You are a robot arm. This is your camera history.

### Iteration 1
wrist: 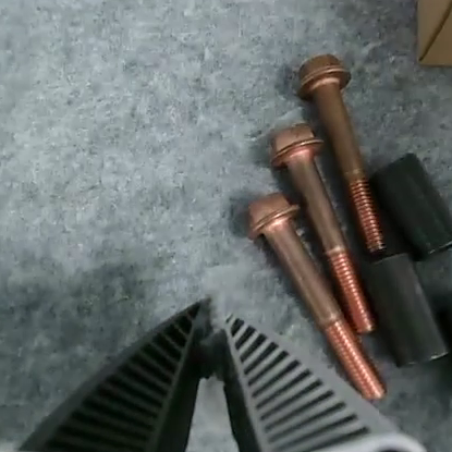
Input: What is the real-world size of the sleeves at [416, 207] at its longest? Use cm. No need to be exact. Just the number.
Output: 3

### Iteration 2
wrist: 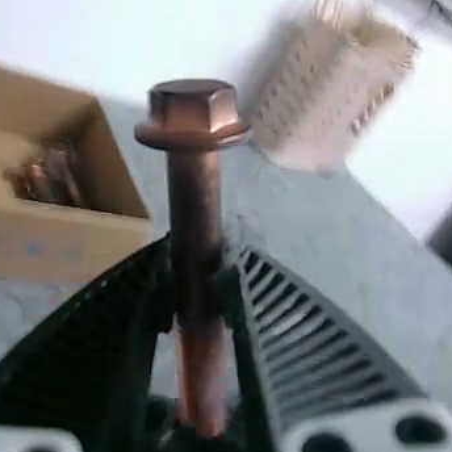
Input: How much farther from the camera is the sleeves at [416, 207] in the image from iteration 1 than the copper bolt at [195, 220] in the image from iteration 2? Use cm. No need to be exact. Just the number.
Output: 4
